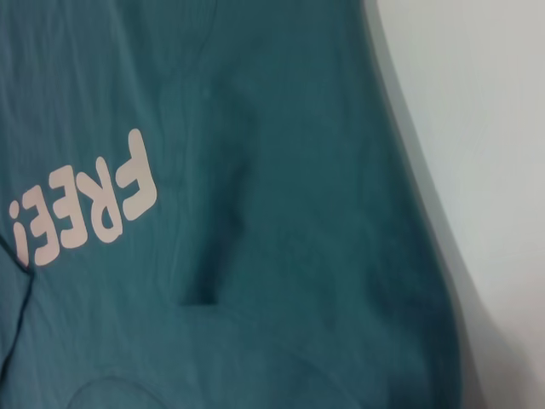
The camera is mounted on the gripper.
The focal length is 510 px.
Input: distance from camera to the folded sleeve at (222, 214)? Give it in m.
Output: Somewhere near 0.259 m.
Input: What distance is there between the surface at (451, 64) and the folded sleeve at (222, 214)? Give it in m.
Output: Roughly 0.127 m.
Input: Guess how far the surface at (361, 269) is from the lens. Give it in m.
Output: Estimated at 0.214 m.
Input: Distance from the surface at (361, 269) to the surface at (343, 68)? Give it in m.
Output: That's roughly 0.083 m.
Input: What distance is the surface at (271, 56) from the camera at? Give it in m.
Output: I'd say 0.235 m.
